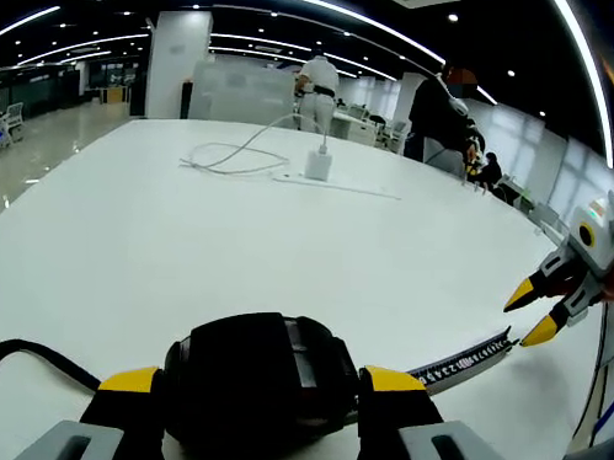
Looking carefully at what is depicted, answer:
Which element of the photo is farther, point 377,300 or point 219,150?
point 219,150

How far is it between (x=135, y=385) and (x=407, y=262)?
0.329 meters

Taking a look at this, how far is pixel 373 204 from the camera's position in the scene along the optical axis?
48.1cm

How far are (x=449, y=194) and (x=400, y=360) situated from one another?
792 millimetres

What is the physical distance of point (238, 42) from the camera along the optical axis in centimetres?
497.1

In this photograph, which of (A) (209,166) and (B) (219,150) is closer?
(A) (209,166)

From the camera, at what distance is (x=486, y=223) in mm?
680

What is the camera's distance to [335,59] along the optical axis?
551.8 cm

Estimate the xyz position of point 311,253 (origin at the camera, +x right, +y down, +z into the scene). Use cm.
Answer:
(0.6, 2.7, 29.1)

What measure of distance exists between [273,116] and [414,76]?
607.5cm

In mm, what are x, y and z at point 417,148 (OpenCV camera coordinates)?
(664, -486, 1395)

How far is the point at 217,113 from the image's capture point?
0.979 metres

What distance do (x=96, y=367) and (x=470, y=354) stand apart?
309mm

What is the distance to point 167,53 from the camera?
3.545m

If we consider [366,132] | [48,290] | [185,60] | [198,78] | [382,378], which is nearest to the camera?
[382,378]

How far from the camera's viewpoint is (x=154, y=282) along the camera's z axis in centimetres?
19.3

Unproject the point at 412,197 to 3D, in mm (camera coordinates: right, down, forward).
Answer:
(266, -84, 613)

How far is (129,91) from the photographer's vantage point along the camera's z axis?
3788 mm

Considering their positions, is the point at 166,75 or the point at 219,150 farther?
the point at 166,75

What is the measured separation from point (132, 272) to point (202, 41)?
5.316 meters

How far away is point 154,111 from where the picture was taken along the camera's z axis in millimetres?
4015

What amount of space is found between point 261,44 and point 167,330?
6.830 metres

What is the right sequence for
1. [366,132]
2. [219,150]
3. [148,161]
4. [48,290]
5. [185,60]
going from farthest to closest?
[185,60] → [366,132] → [219,150] → [148,161] → [48,290]
